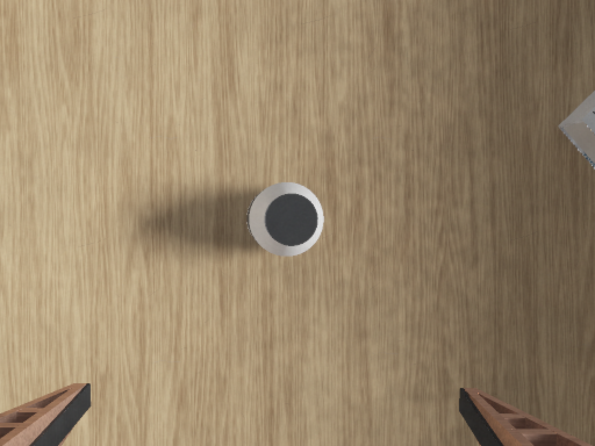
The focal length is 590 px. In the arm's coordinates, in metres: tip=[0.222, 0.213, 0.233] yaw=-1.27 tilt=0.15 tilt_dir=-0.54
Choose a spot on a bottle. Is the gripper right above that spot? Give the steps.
Bottle: at (285, 218)
Spot straight below the gripper: (246, 278)
Error right in the picture ≈ 0.018 m
Error up in the picture ≈ 0.045 m
Picture right, in the arm's axes = (cos(yaw), sin(yaw)) = (cos(-1.27), sin(-1.27)) = (0.296, -0.955)
Picture up, in the arm's axes = (-sin(yaw), cos(yaw)) = (0.955, 0.296)
Move = error right × picture right + error up × picture up = 0.018 × (0.296, -0.955) + 0.045 × (0.955, 0.296) = (0.048, -0.004) m
Target = tip + move = (0.222, 0.213) + (0.048, -0.004) = (0.270, 0.209) m
Distance to move = √(0.048² + (-0.004)²) = 0.048 m
Lined up (within 0.02 m)? 0.048 ≥ 0.02, so no
